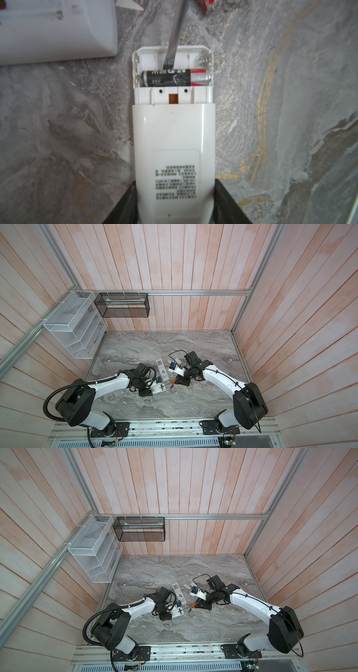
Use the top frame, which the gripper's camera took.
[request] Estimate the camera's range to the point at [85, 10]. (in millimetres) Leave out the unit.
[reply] 64
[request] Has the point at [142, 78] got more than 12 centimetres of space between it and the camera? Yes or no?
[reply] No
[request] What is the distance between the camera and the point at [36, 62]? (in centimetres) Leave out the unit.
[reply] 8.0
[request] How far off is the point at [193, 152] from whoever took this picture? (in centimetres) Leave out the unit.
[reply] 7.7
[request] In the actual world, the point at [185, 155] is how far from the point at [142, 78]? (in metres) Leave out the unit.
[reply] 0.052
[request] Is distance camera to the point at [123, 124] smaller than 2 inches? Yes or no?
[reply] No
